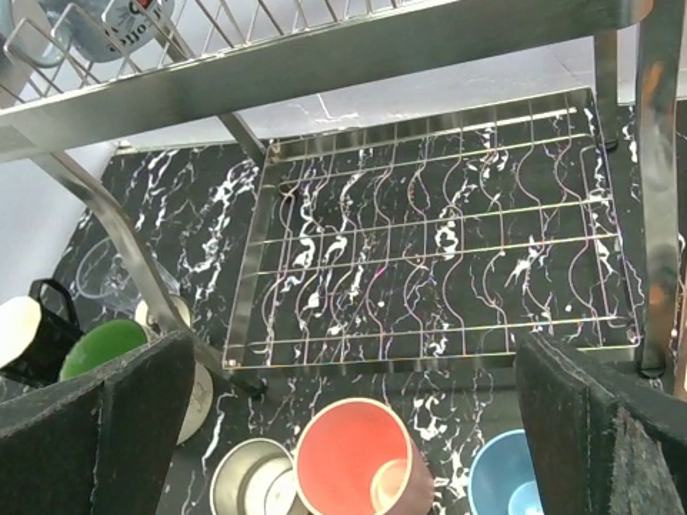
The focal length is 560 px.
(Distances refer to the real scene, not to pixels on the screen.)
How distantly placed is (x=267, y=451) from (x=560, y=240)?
0.347 meters

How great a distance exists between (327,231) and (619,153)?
33.5 centimetres

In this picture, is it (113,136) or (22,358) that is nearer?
(113,136)

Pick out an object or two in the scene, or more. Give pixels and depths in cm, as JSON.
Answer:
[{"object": "rack", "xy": [356, 46], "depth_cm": 23.8}]

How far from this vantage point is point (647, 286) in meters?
0.358

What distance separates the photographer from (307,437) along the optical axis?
0.407m

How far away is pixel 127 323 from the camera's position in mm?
564

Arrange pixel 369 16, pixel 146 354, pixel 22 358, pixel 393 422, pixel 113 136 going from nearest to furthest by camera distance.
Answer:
pixel 146 354 < pixel 369 16 < pixel 113 136 < pixel 393 422 < pixel 22 358

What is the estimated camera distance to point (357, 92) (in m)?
0.724

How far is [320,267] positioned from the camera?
649 mm

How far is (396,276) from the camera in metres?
0.604

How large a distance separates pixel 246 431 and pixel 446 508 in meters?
0.218

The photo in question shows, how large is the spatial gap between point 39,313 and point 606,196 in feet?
1.977

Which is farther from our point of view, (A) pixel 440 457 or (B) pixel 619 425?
(A) pixel 440 457

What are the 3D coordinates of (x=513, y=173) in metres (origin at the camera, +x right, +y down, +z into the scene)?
(0.191, -0.094, 0.620)

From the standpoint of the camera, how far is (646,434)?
0.251 feet

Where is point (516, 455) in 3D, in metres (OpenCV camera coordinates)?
(0.124, 0.143, 0.389)

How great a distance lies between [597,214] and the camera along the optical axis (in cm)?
55.5
